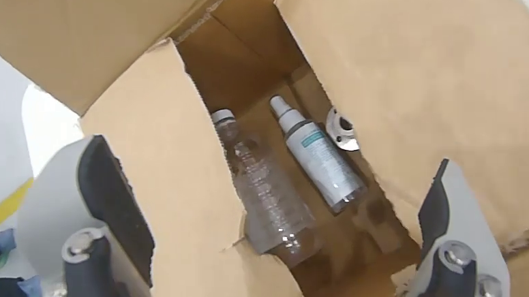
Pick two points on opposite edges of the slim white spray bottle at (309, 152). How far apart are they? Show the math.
Real size: about 3.7 cm
Opposite edges: (297, 161), (329, 138)
Size in the image = sqrt((329 - 297)^2 + (161 - 138)^2) = 39 px
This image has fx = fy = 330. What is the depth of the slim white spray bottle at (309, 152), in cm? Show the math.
Distance from the camera = focal length * real size / size in the image = 330 * 3.7 / 39 = 31.3 cm
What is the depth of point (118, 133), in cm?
26.0
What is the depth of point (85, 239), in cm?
7.8
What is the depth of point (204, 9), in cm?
24.4
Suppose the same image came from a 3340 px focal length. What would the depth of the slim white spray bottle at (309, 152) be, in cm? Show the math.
Distance from the camera = focal length * real size / size in the image = 3340 * 3.7 / 39 = 316.9 cm
